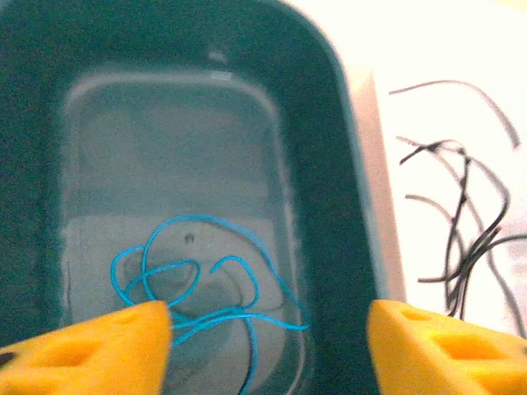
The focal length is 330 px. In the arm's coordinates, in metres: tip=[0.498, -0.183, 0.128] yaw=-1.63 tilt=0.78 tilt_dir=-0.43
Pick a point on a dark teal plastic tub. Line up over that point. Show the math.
Dark teal plastic tub: pixel (151, 111)
Where the gripper would land: (209, 302)
Gap right in the picture ≈ -0.041 m
Gap up in the picture ≈ 0.112 m
Picture right, in the arm's axes = (cos(yaw), sin(yaw)) = (cos(-1.63), sin(-1.63)) = (-0.059, -0.998)
Picture up, in the arm's axes = (-sin(yaw), cos(yaw)) = (0.998, -0.059)
Move = gap right · picture right + gap up · picture up = -0.041 · (-0.059, -0.998) + 0.112 · (0.998, -0.059) = (0.114, 0.034) m
Goal = tip + move = (0.498, -0.183) + (0.114, 0.034) = (0.612, -0.149) m
Length of the move = √(0.114² + 0.034²) = 0.119 m
Lined up before moving (within 0.02 m)? 0.119 ≥ 0.02, so no
